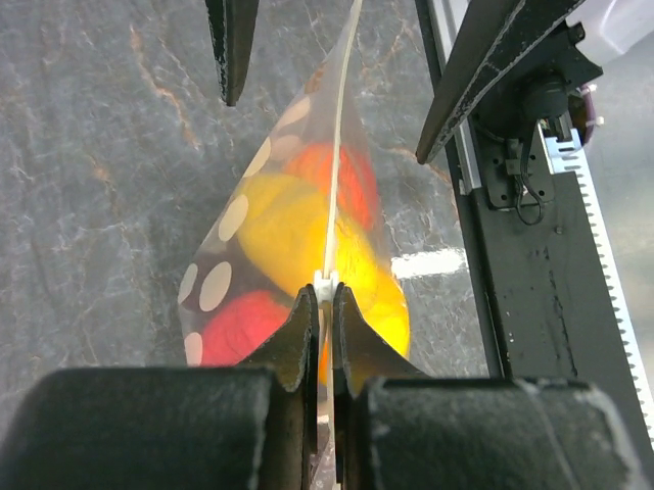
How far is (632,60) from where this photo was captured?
455 millimetres

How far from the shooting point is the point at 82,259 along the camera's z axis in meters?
0.400

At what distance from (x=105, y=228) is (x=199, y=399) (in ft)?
1.432

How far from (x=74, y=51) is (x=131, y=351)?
0.348 metres

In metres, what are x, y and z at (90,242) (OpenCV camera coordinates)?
(-0.246, -0.004, 0.404)

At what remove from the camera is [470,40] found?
135mm

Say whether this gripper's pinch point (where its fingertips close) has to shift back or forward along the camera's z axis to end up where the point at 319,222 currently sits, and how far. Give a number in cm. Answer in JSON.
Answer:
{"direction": "forward", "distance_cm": 4.4}

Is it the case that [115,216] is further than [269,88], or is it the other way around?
[269,88]

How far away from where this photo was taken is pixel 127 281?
15.59 inches

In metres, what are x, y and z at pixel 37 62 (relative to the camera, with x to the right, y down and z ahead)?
(-0.335, -0.208, 0.450)

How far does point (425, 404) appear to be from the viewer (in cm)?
3.3

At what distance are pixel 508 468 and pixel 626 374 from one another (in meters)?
0.451

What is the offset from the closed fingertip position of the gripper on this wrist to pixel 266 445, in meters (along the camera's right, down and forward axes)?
(-0.005, 0.002, -0.109)

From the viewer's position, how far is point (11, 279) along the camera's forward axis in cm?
39.6

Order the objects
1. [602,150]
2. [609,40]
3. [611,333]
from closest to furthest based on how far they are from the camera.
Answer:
1. [609,40]
2. [611,333]
3. [602,150]

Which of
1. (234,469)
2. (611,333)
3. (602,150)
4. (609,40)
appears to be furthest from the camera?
(602,150)

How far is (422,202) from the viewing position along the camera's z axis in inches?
16.40

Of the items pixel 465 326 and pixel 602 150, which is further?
pixel 602 150

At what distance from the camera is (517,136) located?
409 mm

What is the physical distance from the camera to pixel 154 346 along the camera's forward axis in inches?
15.06

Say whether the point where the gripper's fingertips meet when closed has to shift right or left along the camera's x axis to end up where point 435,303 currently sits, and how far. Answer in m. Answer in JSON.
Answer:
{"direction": "right", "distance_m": 0.103}

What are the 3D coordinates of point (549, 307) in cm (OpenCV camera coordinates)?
(21.3, 6.0, 39.1)

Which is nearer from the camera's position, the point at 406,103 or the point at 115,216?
the point at 115,216

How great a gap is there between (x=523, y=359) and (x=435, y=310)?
95 millimetres

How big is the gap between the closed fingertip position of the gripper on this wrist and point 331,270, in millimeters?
10

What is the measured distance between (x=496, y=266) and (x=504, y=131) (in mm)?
138

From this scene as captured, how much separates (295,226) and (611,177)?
0.389 m
